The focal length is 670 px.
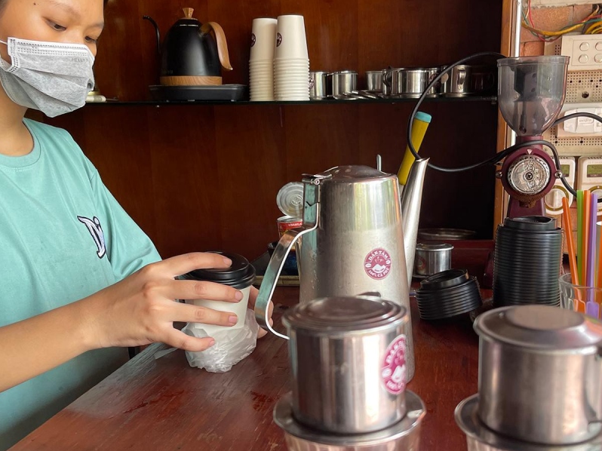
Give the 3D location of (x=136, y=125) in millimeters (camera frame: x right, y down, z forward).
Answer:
(-692, -418, 2838)

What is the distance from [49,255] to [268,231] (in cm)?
157

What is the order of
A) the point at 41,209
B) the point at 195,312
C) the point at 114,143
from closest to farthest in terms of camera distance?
the point at 195,312
the point at 41,209
the point at 114,143

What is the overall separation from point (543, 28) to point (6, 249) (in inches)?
78.2

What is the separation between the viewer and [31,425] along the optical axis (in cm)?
109

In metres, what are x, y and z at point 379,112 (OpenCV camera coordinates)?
(0.30, -0.43, 2.57)

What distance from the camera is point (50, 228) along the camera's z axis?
129cm

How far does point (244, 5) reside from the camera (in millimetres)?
2643

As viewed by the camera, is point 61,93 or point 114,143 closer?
point 61,93

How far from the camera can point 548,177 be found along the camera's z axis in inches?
50.4

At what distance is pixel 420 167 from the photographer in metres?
1.10

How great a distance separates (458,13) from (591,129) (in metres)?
0.64

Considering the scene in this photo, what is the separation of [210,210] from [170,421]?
2046 millimetres

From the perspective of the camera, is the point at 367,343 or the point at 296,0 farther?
the point at 296,0

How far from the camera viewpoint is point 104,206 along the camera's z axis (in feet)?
4.99

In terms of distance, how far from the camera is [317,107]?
104 inches

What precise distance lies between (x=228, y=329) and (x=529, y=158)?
69 centimetres

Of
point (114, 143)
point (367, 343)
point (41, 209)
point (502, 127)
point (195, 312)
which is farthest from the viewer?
point (114, 143)

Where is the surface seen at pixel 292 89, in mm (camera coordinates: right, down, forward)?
(-31, -489, 2427)

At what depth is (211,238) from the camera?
2.86 metres

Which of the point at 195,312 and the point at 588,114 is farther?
the point at 588,114

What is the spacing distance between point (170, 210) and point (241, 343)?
76.3 inches

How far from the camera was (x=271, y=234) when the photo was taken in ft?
9.20
